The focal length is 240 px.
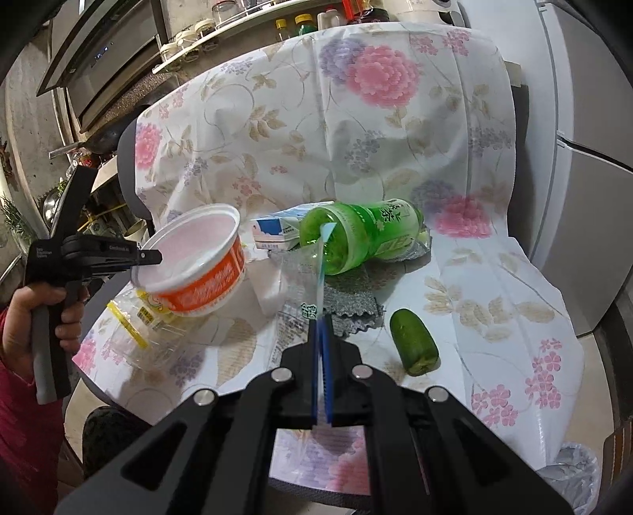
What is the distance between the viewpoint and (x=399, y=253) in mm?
272

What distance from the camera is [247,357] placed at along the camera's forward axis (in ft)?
0.736

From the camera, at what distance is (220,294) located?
23.3 centimetres

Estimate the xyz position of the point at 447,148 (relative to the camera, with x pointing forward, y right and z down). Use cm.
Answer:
(28.7, 19.2, -17.3)

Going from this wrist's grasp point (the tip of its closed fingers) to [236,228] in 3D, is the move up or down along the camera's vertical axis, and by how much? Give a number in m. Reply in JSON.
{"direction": "up", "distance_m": 0.075}

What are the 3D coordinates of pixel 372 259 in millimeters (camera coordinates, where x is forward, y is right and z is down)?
(315, 74, -10)

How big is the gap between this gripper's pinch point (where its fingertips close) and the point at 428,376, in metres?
0.117

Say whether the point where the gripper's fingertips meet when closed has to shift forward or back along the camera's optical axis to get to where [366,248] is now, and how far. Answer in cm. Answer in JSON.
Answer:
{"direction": "forward", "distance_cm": 9.6}

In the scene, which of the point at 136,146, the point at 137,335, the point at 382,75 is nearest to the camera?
the point at 137,335

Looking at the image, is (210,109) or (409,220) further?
(210,109)

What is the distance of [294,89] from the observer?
299mm

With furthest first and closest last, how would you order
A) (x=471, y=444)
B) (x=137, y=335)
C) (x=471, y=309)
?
(x=137, y=335)
(x=471, y=309)
(x=471, y=444)

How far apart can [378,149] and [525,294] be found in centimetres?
27.8

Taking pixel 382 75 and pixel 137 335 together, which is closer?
pixel 137 335

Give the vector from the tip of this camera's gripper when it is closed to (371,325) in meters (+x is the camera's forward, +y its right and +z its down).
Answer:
(0.100, 0.053, 0.020)

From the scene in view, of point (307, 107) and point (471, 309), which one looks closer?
point (471, 309)

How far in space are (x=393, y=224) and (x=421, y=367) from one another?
15.7cm

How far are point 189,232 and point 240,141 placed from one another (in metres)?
0.174

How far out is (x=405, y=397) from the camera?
7.1cm

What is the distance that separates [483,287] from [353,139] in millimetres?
267

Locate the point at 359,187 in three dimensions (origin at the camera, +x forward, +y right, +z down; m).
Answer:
(0.367, 0.069, -0.127)

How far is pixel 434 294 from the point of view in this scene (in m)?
0.245

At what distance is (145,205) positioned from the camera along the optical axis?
46.5cm

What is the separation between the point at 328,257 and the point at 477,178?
27.6 cm

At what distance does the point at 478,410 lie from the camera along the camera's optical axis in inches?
5.28

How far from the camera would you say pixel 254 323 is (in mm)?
258

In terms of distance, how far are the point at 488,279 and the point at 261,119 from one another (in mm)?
390
